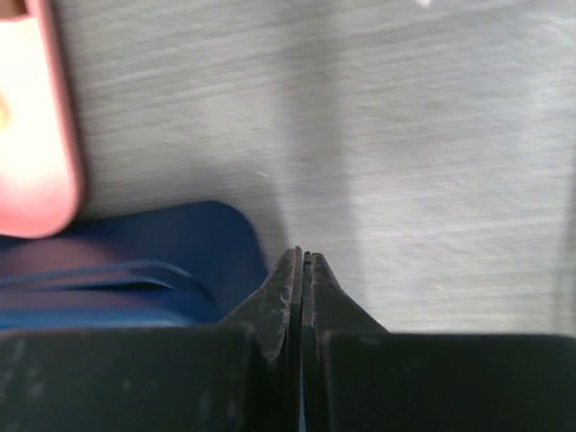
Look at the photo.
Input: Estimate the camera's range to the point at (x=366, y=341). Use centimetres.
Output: 4.1 cm.
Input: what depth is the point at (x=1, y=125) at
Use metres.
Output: That's 0.212 m.
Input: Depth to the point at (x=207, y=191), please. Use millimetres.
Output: Close to 210 mm.
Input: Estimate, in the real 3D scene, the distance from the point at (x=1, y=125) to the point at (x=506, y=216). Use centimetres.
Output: My estimate is 22.3 cm.
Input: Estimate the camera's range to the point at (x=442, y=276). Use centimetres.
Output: Close to 20.2 cm.
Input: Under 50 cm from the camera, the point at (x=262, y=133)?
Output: yep
